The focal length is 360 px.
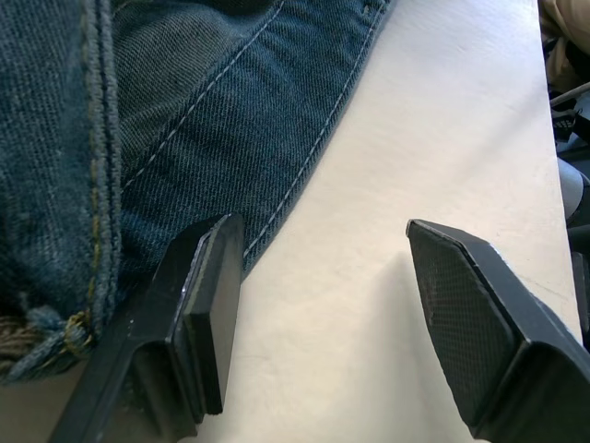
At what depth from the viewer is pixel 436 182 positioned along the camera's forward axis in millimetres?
128

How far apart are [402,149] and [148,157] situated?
0.087 m

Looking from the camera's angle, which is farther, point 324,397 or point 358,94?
point 358,94

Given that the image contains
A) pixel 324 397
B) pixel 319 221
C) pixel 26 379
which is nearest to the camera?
pixel 26 379

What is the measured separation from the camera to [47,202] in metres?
0.062

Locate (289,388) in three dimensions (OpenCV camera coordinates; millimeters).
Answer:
(-1, 40, 87)

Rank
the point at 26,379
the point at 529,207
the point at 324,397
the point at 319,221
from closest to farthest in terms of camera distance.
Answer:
the point at 26,379 < the point at 324,397 < the point at 319,221 < the point at 529,207

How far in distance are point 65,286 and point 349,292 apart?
69 millimetres

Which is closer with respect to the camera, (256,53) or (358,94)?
(256,53)

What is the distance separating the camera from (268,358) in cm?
8.9

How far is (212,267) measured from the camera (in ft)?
0.208

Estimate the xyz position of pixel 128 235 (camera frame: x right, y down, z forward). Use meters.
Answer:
(-0.037, 0.003, 0.082)

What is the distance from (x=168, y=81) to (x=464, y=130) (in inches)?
4.41

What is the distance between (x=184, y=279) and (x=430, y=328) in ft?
0.180

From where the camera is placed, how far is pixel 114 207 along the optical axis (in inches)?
2.51

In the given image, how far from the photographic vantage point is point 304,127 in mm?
118

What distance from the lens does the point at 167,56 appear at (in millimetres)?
95

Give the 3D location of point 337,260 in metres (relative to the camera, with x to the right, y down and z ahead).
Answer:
(0.013, 0.012, 0.106)

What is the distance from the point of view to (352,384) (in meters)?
0.091

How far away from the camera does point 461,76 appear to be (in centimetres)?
15.8

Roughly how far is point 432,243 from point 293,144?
54mm

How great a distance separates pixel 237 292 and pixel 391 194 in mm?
67

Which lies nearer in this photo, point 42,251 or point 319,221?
point 42,251
